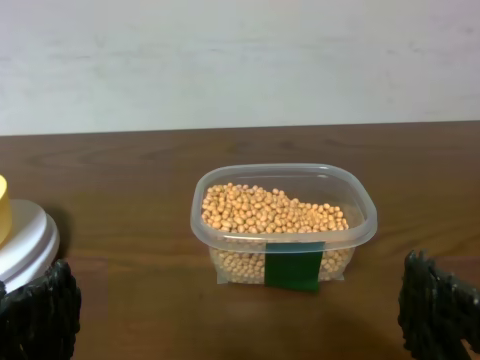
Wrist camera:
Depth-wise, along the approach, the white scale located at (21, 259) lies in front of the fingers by 15.7 centimetres.
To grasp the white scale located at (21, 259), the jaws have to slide left.
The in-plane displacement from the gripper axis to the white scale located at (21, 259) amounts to 18.9 centimetres to the left and 11.3 centimetres down.
